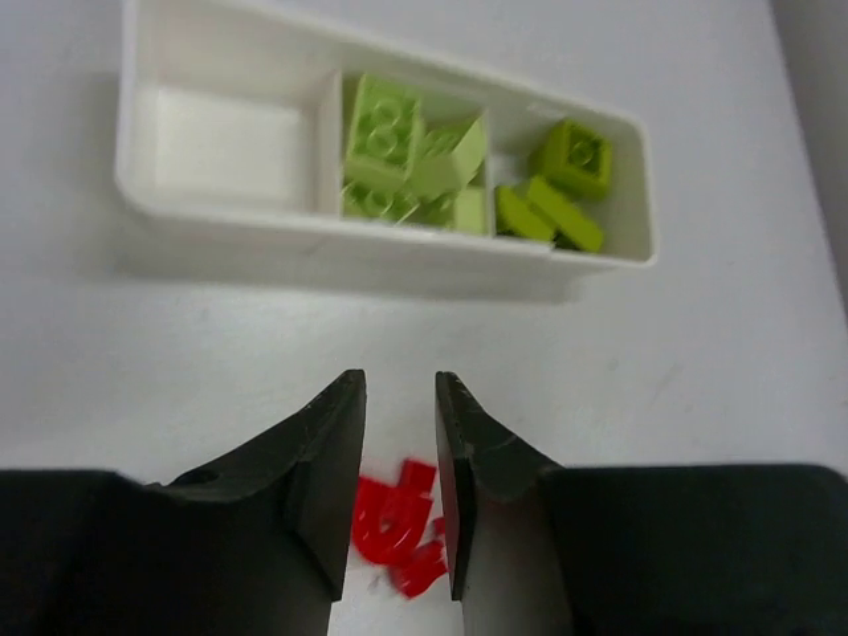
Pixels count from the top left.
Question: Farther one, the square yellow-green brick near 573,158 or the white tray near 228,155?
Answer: square yellow-green brick

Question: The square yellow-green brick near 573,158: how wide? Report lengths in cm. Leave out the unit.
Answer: 4.7

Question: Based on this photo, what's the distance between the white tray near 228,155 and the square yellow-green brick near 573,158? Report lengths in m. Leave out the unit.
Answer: 0.195

